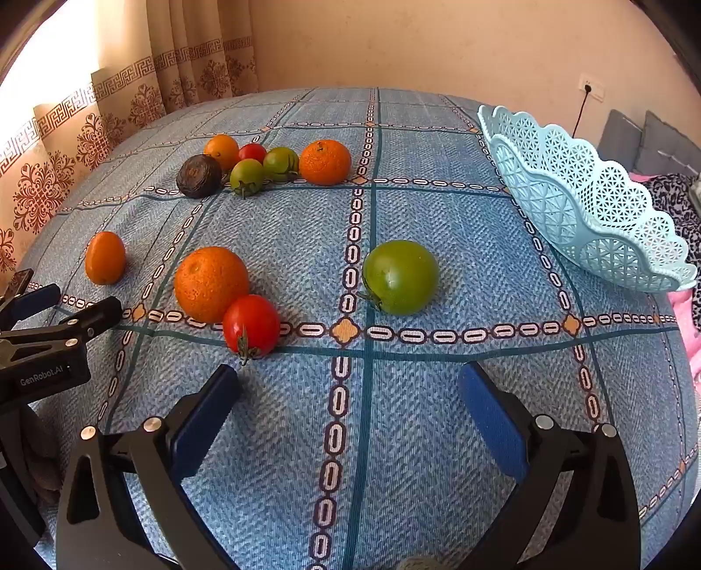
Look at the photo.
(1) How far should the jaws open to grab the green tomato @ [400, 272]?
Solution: Around 3.4 centimeters across.
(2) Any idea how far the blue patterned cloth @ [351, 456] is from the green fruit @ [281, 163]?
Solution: approx 19.3 centimeters
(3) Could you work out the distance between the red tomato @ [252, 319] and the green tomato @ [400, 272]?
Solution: I'd say 6.4 centimeters.
